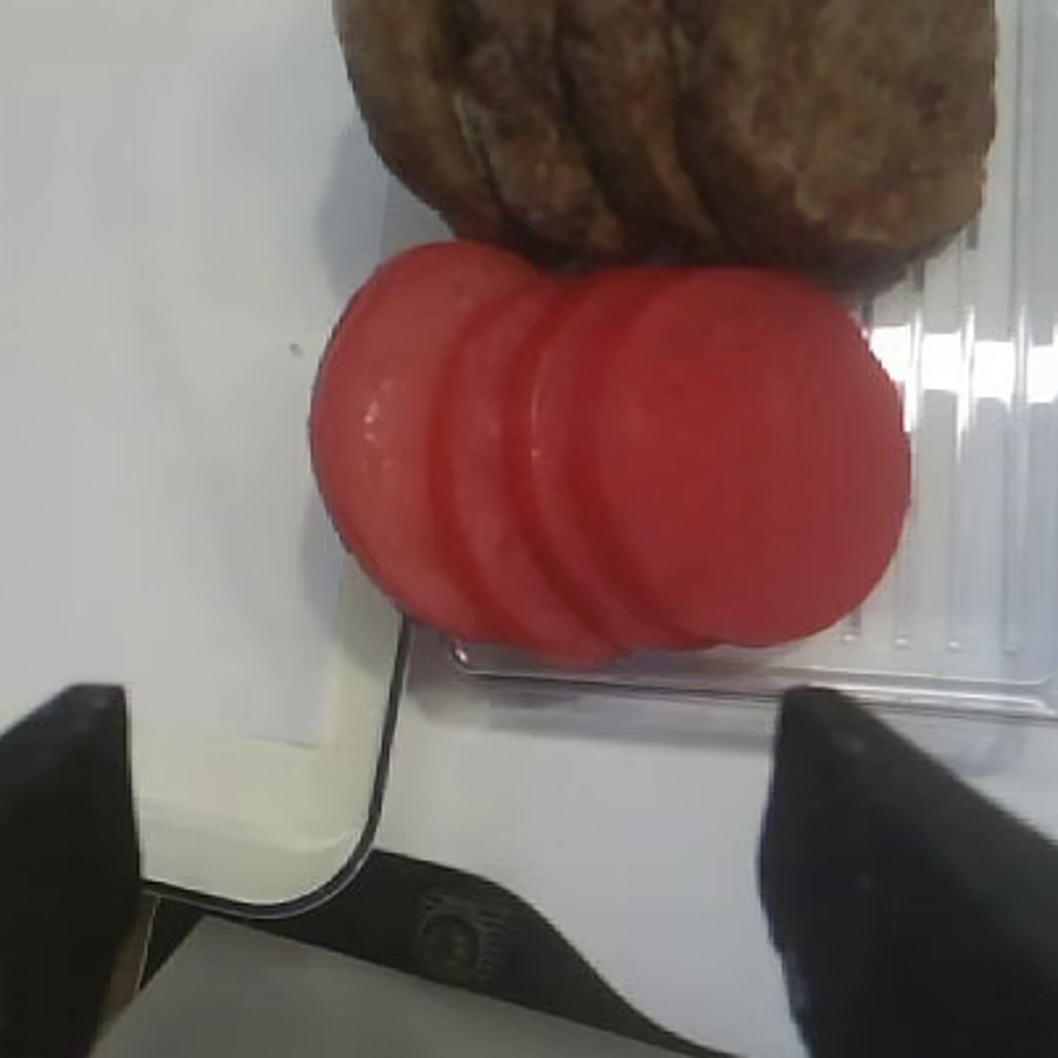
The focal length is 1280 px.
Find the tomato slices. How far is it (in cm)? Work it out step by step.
Pixel: (619, 453)
Endpoints: (589, 667), (628, 269)
Apparent size = sqrt((628 - 589)^2 + (667 - 269)^2) = 400 px
Actual size: about 8.2 cm
Depth = focal length * actual size / apparent size = 1280 * 8.2 / 400 = 26.2 cm
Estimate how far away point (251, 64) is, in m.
0.347
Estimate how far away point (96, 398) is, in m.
0.349
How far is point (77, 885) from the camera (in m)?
0.109
